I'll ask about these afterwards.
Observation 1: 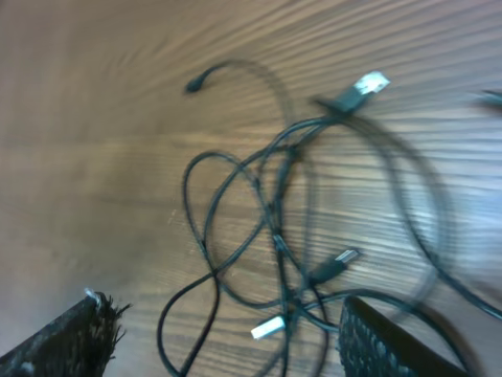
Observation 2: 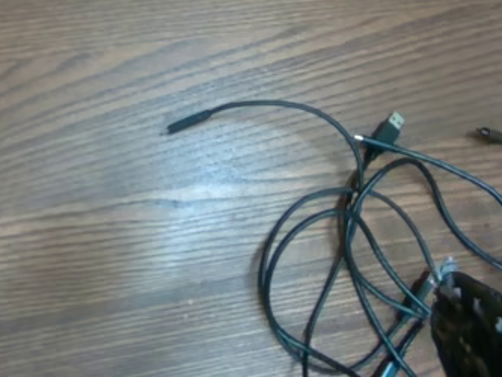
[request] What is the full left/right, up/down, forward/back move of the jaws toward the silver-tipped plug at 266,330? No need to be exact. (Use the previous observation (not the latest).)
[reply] 27 millimeters right, 149 millimeters down, 130 millimeters forward
